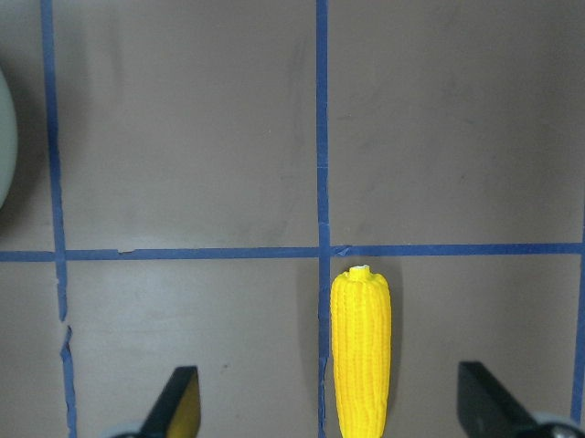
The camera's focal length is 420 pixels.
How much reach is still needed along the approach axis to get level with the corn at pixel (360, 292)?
around 7.2in
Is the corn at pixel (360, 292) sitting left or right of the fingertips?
right
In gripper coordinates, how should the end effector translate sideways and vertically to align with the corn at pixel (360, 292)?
1.6in to the right / 0.8in down
